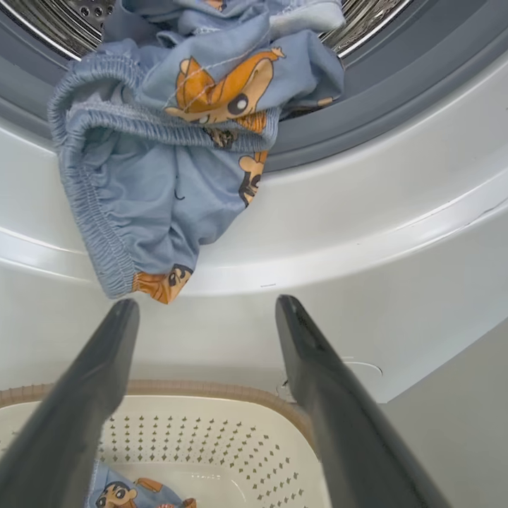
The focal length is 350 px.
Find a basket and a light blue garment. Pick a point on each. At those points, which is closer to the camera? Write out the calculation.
Basket: pixel (213, 438), depth ≈ 31.8 cm
Light blue garment: pixel (172, 101), depth ≈ 12.0 cm
Compare the depths: 12.0 < 31.8
Closer: light blue garment
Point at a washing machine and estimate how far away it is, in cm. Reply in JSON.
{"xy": [448, 185], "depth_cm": 19.6}
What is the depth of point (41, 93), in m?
0.156
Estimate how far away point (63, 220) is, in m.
0.200
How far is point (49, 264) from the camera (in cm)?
21.0
